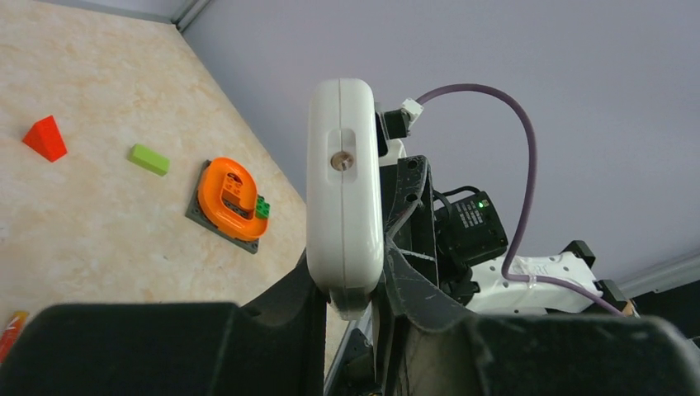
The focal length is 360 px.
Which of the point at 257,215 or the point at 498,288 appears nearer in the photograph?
the point at 498,288

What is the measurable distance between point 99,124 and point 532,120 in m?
0.73

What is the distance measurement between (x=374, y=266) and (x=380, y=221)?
0.42 inches

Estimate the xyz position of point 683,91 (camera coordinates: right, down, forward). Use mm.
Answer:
(582, -189, 627)

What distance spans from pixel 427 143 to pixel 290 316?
72.2 cm

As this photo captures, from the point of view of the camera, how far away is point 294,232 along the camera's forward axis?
2.354 feet

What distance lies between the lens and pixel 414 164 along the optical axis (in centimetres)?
26.7

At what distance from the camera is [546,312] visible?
453 millimetres

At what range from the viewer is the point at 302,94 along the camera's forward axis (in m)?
0.79

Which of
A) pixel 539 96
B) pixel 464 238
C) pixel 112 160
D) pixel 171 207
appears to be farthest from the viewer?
pixel 539 96

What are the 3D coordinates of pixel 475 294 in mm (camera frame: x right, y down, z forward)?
(129, 105, 385)

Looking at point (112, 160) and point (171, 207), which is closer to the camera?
point (112, 160)

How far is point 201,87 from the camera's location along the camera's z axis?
0.71 m

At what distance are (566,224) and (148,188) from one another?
0.78 meters

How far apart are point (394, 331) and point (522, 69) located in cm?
73.3

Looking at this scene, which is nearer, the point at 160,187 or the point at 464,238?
the point at 464,238

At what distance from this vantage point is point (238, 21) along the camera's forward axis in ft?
2.54

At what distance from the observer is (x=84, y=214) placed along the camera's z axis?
1.316 feet

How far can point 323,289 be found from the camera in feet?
0.29

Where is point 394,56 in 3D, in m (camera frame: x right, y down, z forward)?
(0.079, -0.287, 0.722)

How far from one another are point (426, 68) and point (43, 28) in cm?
61.6

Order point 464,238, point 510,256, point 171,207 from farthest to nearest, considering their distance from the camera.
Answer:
point 171,207, point 510,256, point 464,238

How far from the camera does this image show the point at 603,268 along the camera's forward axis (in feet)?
2.48
